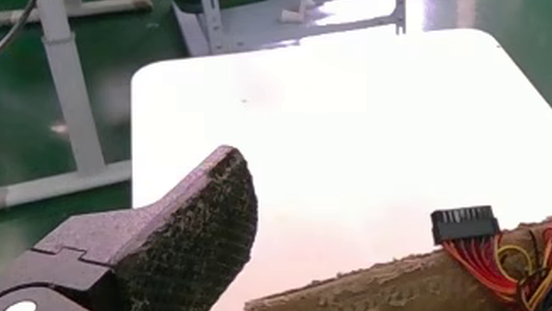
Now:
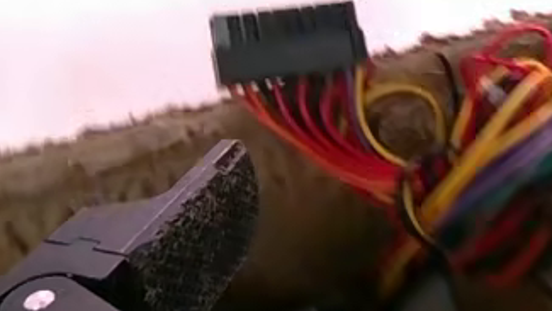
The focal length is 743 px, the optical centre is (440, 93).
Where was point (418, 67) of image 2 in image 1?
[520, 236]
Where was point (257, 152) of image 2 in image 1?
[445, 279]
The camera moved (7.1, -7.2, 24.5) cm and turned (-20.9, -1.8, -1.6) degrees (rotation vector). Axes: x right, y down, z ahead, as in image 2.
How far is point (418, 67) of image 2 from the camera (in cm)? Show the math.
In image 1: (520, 236)
Lens distortion: small
Without the rotation = (520, 236) rotated by (20.9, 1.8, 1.6) degrees = (543, -36)
Disparity in x = 543 − 418 = 125 px
Pixels from centre = 543 − 440 = 103 px
Depth = (focal length × move right − pixels from centre × move ahead) / disparity = (743 × 7.1 − 103 × 24.5) / 125 = (5275.3 − 2523.5) / 125 = 2751.8 / 125 = 22.0 cm
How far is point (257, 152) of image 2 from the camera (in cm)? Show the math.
In image 1: (445, 279)
Lens distortion: small
Without the rotation = (445, 279) rotated by (20.9, 1.8, 1.6) degrees = (467, 4)
Disparity in x = 467 − 257 = 210 px
Pixels from centre = 467 − 440 = 27 px
Depth = (focal length × move right − pixels from centre × move ahead) / disparity = (743 × 7.1 − 27 × 24.5) / 210 = (5275.3 − 661.5) / 210 = 4613.8 / 210 = 22.0 cm
